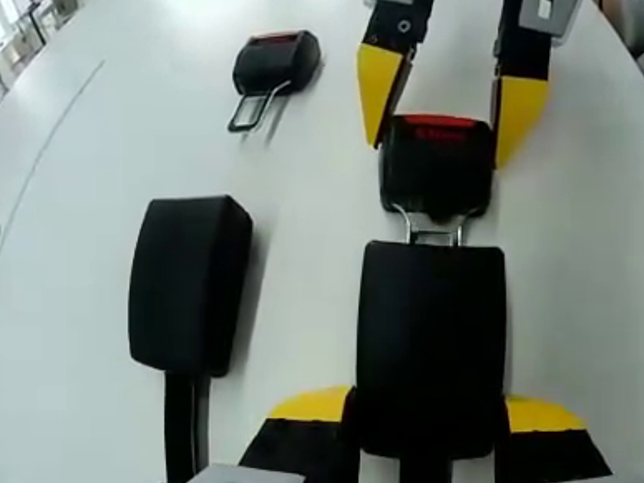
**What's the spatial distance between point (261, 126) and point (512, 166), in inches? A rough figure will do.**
~6 inches

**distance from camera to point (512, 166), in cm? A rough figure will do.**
I'd estimate 16 centimetres.

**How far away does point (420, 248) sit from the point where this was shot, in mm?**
Maybe 116 millimetres.

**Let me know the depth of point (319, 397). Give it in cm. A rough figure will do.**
Roughly 10 centimetres.

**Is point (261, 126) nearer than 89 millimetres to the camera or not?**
nope

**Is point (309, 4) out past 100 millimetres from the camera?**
yep

